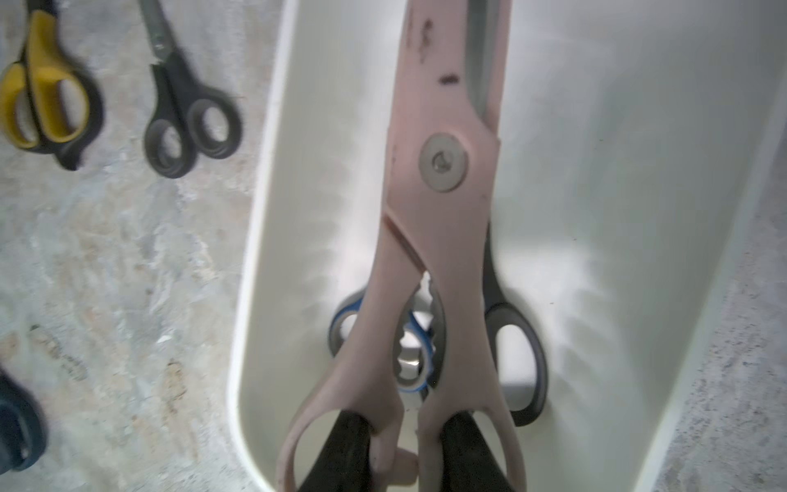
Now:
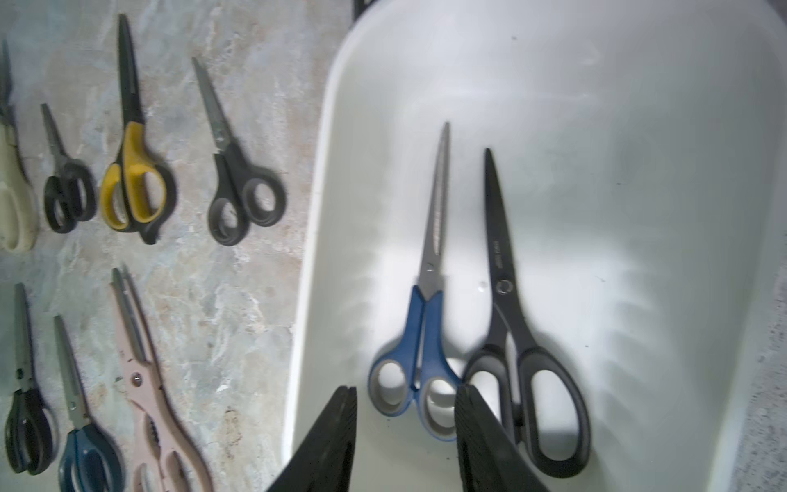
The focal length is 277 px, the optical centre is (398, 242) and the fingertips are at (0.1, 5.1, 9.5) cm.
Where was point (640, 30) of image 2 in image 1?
out of view
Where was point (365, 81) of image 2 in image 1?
out of view
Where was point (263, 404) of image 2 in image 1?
[212, 357]
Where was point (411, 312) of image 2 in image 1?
[378, 259]
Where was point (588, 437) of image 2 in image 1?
[545, 388]
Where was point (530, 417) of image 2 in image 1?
[493, 367]
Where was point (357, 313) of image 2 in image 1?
[319, 260]
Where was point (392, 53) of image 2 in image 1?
out of view
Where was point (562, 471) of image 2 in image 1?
[517, 420]
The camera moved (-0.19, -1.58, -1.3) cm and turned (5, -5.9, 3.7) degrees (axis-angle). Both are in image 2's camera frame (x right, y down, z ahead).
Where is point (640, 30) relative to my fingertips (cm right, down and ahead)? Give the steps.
In image 1: out of view, so can't triangulate
Estimated depth ≈ 10.2 cm
Right of the camera ≈ 8.9 cm
Down from the camera ≈ -7.3 cm
Offset = (right, down, depth) − fingertips = (8.9, -7.3, 10.2) − (0.1, 5.1, 9.5) = (8.8, -12.4, 0.7) cm
Between the fingers? no
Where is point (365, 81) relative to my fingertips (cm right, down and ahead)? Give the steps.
In image 1: out of view, so can't triangulate
Estimated depth ≈ 12.9 cm
Right of the camera ≈ -1.6 cm
Down from the camera ≈ -7.0 cm
Offset = (right, down, depth) − fingertips = (-1.6, -7.0, 12.9) − (0.1, 5.1, 9.5) = (-1.7, -12.1, 3.4) cm
Between the fingers? no
